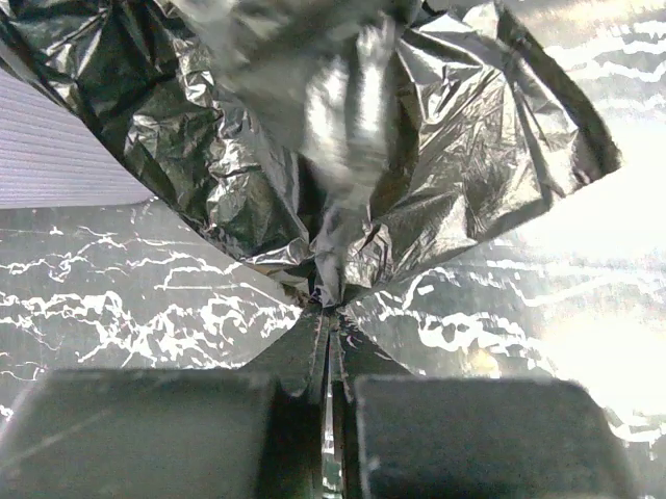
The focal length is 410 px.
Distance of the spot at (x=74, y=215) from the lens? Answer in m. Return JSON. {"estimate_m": 0.401}
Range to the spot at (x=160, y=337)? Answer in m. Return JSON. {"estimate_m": 0.379}
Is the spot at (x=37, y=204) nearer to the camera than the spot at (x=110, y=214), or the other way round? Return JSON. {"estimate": "spot at (x=37, y=204)"}
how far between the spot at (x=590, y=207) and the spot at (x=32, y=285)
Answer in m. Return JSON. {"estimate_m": 0.520}
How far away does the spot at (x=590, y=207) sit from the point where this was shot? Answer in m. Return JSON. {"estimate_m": 0.261}
